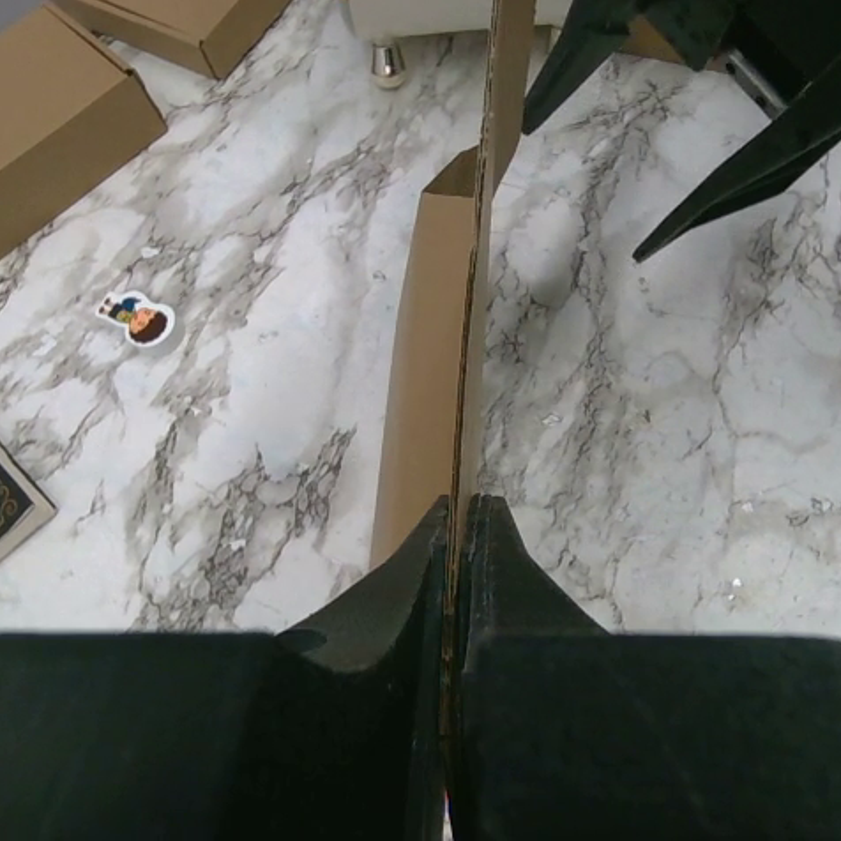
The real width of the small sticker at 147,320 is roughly 0.028 meters.
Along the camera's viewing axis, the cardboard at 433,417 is 0.275 meters out.
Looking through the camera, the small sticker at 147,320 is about 0.414 meters away.
